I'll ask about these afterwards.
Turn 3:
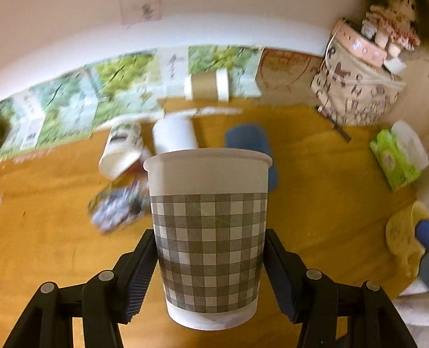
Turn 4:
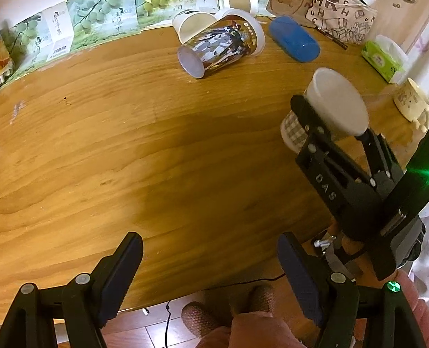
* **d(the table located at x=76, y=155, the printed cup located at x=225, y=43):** 9in
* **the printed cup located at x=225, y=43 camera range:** 10in
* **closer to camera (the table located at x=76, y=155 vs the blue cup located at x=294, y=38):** the table
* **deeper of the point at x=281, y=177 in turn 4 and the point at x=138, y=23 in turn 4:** the point at x=138, y=23 in turn 4
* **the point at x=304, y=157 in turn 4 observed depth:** 6in
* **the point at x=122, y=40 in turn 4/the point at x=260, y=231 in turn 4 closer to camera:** the point at x=260, y=231 in turn 4
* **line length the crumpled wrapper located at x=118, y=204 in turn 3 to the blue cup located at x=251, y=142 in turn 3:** 8in
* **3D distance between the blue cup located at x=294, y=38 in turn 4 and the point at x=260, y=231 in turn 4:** 14in
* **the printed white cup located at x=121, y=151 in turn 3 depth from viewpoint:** 11in
